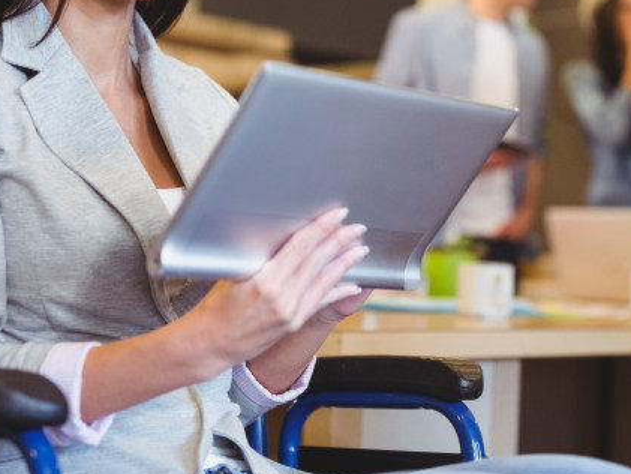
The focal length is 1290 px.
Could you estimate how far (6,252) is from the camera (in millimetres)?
1032

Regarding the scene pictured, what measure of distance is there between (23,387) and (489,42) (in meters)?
2.96

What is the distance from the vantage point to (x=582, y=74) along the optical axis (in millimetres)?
3562

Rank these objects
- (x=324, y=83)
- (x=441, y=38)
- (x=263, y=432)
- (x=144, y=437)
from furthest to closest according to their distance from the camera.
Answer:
(x=441, y=38)
(x=263, y=432)
(x=144, y=437)
(x=324, y=83)

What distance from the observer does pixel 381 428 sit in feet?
4.83

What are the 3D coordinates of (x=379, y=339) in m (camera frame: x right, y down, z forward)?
(0.07, 0.11, 1.36)

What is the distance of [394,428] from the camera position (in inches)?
58.3

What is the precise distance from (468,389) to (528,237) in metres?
2.58

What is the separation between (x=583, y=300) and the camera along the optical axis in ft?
8.45

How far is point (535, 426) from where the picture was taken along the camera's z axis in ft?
7.28

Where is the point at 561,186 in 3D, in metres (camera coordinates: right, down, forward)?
(1.70, -0.35, 8.83)

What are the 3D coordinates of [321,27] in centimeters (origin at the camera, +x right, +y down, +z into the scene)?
(4, -132, 818)

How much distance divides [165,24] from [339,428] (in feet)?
1.58

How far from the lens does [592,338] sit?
1555 mm

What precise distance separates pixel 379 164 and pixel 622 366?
167 centimetres

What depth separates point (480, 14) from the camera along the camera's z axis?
12.1 feet

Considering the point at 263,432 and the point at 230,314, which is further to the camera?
the point at 263,432

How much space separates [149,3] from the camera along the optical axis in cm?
128

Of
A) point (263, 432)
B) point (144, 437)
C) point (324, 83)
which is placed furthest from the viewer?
point (263, 432)

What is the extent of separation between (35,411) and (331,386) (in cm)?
45

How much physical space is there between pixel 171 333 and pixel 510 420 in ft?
2.68

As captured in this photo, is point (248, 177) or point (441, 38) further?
point (441, 38)

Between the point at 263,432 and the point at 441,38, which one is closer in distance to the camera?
the point at 263,432
